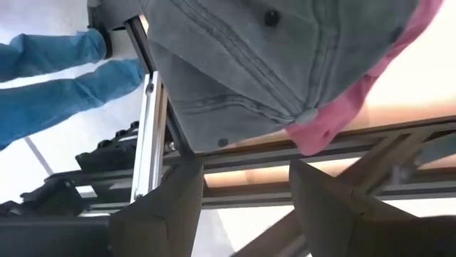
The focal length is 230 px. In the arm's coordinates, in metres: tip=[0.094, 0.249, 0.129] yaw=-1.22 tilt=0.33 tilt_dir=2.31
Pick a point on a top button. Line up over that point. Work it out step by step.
Top button: at (273, 15)
Where the gripper would land: (269, 113)
Error right in the picture ≈ -0.003 m
Error up in the picture ≈ 0.064 m
Picture right, in the arm's axes = (cos(yaw), sin(yaw)) = (cos(-1.22), sin(-1.22)) = (0.344, -0.939)
Picture up, in the arm's axes = (-sin(yaw), cos(yaw)) = (0.939, 0.344)
Move = error right * picture right + error up * picture up = -0.003 * (0.344, -0.939) + 0.064 * (0.939, 0.344) = (0.059, 0.025) m
Target = tip + move = (0.094, 0.249) + (0.059, 0.025) = (0.153, 0.274) m
Distance to move = sqrt(0.059^2 + 0.025^2) = 0.064 m
Already lined up (within 0.02 m)? 0.064 >= 0.02, so no
